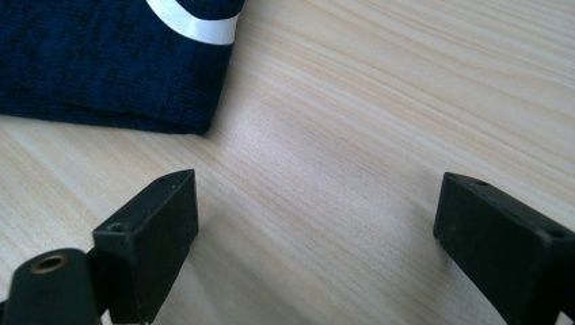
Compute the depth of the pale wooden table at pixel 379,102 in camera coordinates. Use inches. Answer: About 5.3 inches from the camera.
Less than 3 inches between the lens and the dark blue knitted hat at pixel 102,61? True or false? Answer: False
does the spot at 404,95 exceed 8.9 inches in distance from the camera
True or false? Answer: False
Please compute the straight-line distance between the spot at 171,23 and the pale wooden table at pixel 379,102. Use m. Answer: Approximately 0.097 metres.
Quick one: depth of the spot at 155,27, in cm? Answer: About 12.7 centimetres from the camera.
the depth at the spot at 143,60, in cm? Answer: I'd say 12.4 centimetres.
